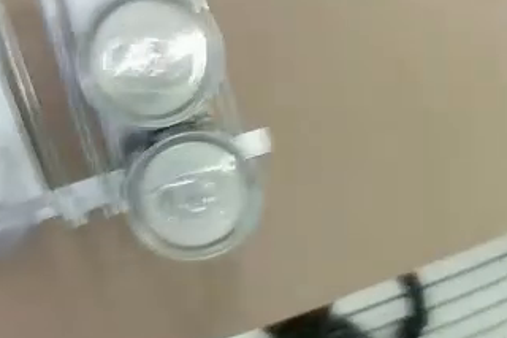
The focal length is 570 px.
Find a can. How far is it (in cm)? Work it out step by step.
Pixel: (151, 57)
Opposite edges: (87, 34), (216, 87)
Span in the image = sqrt((216 - 87)^2 + (87 - 34)^2) = 139 px
Physical span ≈ 5.3 cm
Depth = focal length * physical span / span in the image = 570 * 5.3 / 139 = 21.7 cm
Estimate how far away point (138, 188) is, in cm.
22.3
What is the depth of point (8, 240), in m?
0.34
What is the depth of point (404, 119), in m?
0.39
